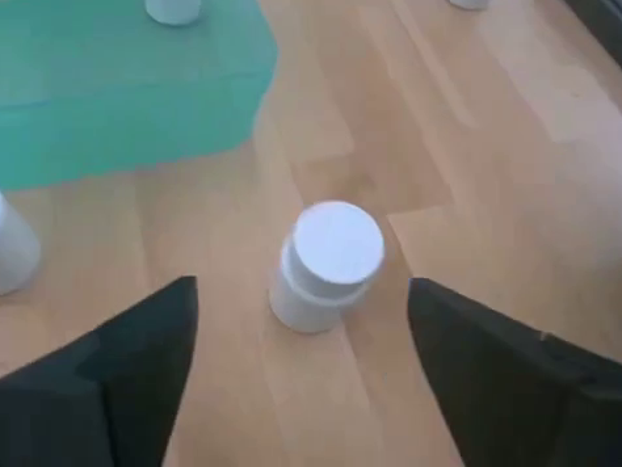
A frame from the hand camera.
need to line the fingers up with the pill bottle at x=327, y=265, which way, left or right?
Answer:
right
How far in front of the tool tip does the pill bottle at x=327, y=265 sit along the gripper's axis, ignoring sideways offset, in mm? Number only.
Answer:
49
